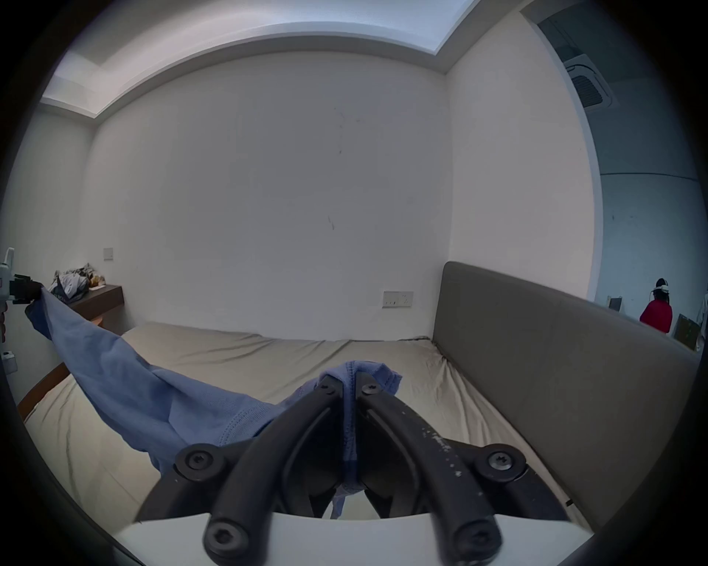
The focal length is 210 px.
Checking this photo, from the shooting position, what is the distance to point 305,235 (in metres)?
1.031

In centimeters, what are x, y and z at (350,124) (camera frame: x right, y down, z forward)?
(-1.9, -86.5, 92.3)

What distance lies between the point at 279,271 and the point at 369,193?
2.042ft

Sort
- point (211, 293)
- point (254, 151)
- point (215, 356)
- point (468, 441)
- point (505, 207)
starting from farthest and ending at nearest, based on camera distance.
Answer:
point (211, 293) > point (254, 151) > point (215, 356) > point (505, 207) > point (468, 441)

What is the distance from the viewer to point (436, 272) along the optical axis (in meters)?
1.159

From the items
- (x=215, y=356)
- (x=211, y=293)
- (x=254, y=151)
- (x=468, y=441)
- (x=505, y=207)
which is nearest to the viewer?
(x=468, y=441)

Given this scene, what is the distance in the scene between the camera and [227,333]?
1.066 metres

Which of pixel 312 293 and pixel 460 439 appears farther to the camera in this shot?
pixel 312 293

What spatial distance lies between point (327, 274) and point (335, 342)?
385 millimetres

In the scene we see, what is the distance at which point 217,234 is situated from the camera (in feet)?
3.150

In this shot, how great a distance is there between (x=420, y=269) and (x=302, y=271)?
65.1 cm

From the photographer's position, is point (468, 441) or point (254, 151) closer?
point (468, 441)

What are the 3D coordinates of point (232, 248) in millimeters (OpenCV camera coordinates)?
(-649, -186, 990)

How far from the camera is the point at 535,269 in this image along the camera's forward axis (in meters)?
0.553

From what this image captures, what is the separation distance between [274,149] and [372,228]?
2.251 feet

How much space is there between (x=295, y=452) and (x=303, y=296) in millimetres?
1079

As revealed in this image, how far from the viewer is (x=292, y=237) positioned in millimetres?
1023

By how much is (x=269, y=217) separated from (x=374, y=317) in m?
0.787

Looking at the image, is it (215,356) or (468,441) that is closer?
(468,441)

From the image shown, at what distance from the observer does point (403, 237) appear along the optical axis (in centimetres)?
109.3

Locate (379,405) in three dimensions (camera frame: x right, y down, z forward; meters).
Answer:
(0.010, 0.048, 0.074)

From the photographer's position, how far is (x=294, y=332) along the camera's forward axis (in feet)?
3.726

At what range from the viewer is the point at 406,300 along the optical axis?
1177 millimetres
